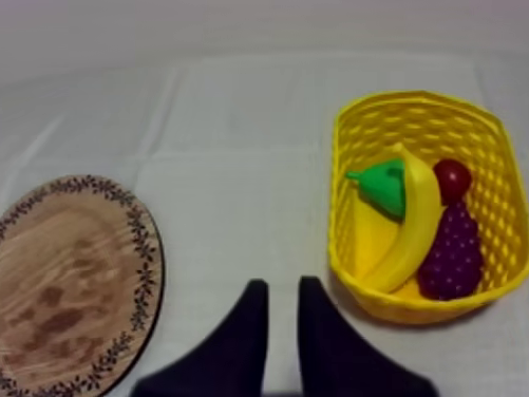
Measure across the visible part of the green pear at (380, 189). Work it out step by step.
Physical span ~ 5.5 cm
Opposite edges: (373, 165), (388, 216)
Apparent span = sqrt((388 - 373)**2 + (216 - 165)**2) = 53 px
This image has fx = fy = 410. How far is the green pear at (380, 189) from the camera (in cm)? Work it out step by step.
Depth = focal length * physical span / apparent span = 410 * 5.5 / 53 = 42.5 cm
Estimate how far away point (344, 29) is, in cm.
56.4
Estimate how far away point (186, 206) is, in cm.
46.2
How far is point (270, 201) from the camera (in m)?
0.458
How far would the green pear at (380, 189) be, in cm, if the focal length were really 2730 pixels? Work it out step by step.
Depth = focal length * physical span / apparent span = 2730 * 5.5 / 53 = 283.3 cm
